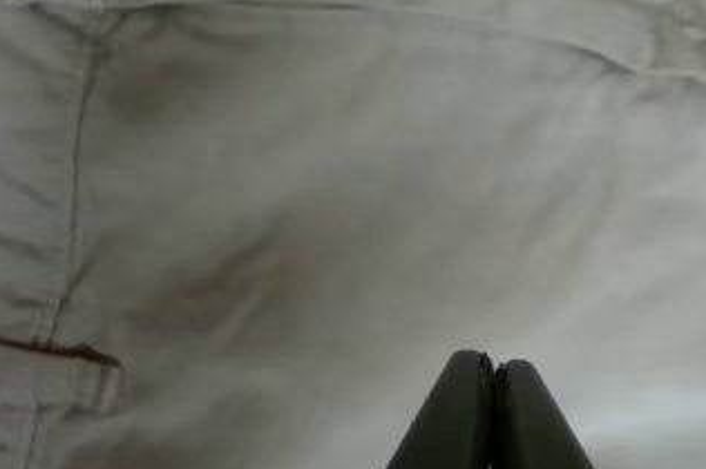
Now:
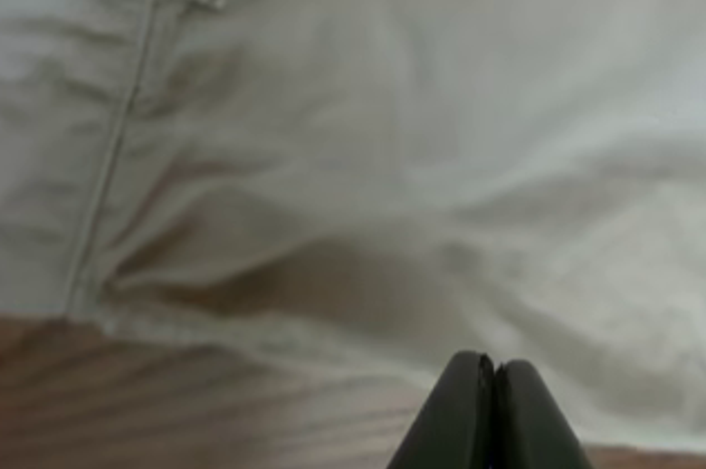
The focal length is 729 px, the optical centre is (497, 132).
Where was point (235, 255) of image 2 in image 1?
out of view
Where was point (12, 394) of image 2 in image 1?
out of view
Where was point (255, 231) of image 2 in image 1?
out of view
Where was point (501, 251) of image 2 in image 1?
out of view
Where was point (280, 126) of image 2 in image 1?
out of view
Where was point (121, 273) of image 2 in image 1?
out of view
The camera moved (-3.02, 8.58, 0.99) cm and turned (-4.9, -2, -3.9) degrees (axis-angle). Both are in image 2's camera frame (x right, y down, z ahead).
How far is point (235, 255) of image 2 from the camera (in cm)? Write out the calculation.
Match in image 1: out of view, so can't triangulate
Depth ≈ 20.6 cm
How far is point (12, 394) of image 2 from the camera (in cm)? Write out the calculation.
Match in image 1: out of view, so can't triangulate
Depth ≈ 22.8 cm
